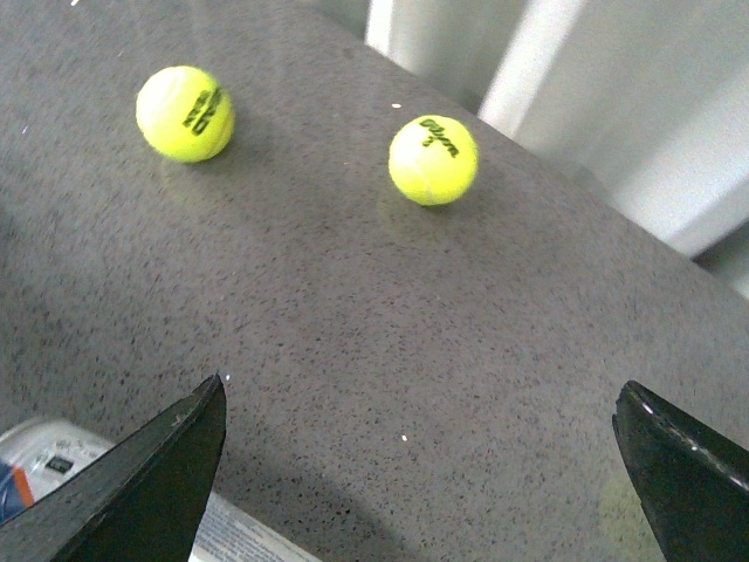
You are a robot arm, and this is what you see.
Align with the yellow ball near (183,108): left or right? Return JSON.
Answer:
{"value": "left"}
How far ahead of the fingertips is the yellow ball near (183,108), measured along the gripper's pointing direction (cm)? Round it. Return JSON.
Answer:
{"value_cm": 27}
